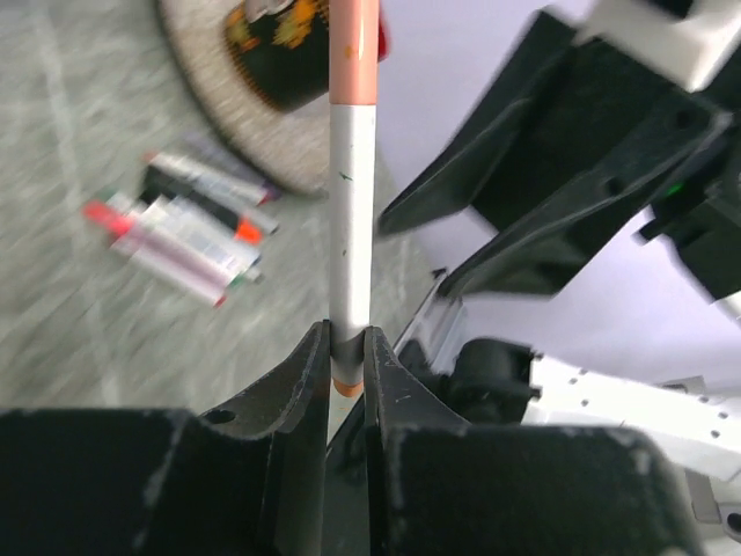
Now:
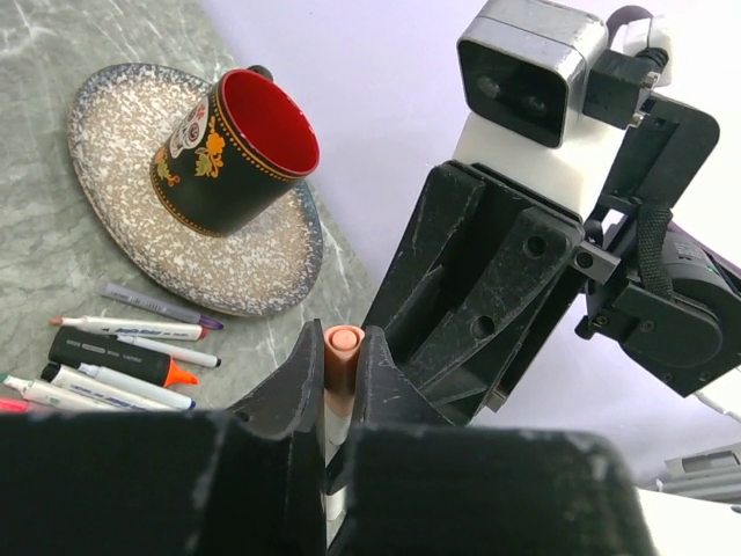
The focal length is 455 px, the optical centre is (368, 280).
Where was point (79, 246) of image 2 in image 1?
[161, 90]
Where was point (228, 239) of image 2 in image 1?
[285, 117]
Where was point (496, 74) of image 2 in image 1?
out of view
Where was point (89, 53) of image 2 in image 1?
out of view
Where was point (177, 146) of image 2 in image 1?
[257, 10]
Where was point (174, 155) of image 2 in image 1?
[251, 20]
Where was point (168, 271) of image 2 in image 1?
[236, 135]
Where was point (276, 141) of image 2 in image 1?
hidden
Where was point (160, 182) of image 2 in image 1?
[231, 45]
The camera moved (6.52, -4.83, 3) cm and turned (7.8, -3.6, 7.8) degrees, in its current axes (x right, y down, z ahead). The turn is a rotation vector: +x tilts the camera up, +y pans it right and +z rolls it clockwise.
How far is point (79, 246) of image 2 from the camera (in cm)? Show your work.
Match in image 1: (161, 90)
Lens distortion: small
Corrected for the turn = (161, 90) rotated by (-7.8, 3.6, -7.8) degrees = (184, 188)
Shift in x = 184 - 79 = 105 px
Pixels from centre = 184 - 368 = -184 px
Depth = (focal length · move right - pixels from centre · move ahead) / shift = (455 · 6.52 - (-184) · 3) / 105 = (2966.6 - (-552)) / 105 = 3518.6 / 105 = 33.5 cm
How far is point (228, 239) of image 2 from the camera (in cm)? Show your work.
Match in image 1: (285, 117)
Lens distortion: small
Corrected for the turn = (285, 117) rotated by (-7.8, 3.6, -7.8) degrees = (300, 195)
Shift in x = 300 - 228 = 72 px
Pixels from centre = 300 - 368 = -68 px
Depth = (focal length · move right - pixels from centre · move ahead) / shift = (455 · 6.52 - (-68) · 3) / 72 = (2966.6 - (-204)) / 72 = 3170.6 / 72 = 44.0 cm
